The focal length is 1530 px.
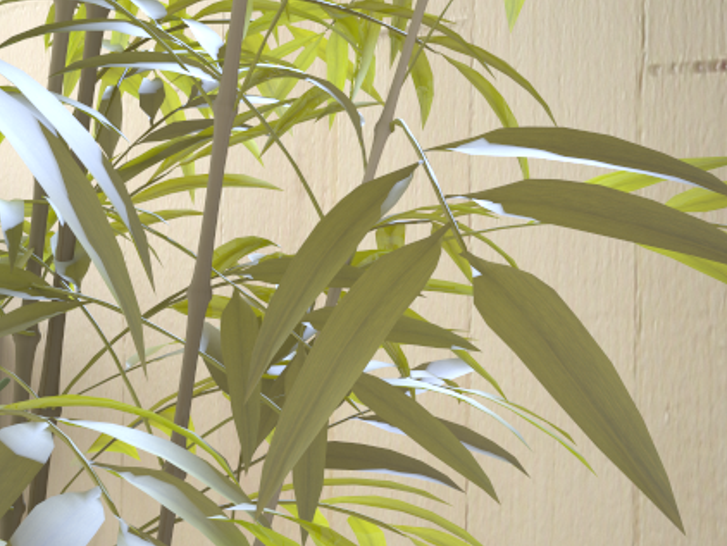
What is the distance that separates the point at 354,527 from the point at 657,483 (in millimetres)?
508

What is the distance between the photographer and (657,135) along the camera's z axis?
1.10 m

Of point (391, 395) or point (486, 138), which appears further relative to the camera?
point (391, 395)

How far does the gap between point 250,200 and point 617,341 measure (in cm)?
48

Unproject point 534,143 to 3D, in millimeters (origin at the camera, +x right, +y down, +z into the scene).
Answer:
(61, -46, 542)

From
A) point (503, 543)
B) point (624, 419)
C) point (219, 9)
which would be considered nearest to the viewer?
point (624, 419)

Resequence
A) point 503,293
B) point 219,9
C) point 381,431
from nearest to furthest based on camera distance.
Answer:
point 503,293 → point 219,9 → point 381,431

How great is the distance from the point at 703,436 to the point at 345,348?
25.7 inches

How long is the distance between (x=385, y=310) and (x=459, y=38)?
1.04 feet

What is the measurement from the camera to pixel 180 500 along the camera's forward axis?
563mm

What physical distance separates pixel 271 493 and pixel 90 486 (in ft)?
4.33

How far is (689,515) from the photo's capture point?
3.57ft

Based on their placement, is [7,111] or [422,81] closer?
[7,111]

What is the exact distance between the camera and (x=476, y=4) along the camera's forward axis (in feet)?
4.09

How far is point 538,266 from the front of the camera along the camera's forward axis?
1.20m

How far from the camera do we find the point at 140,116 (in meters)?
1.66

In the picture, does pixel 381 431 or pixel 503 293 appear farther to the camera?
pixel 381 431

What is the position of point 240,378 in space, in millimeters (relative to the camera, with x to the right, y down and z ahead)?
(-51, 44, 646)

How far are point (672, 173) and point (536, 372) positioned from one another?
106 millimetres

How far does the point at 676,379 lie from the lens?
1.10 metres

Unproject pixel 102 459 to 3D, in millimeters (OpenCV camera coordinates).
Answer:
(-289, 205, 1723)

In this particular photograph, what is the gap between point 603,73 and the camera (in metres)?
1.14

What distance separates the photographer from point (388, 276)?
495 millimetres
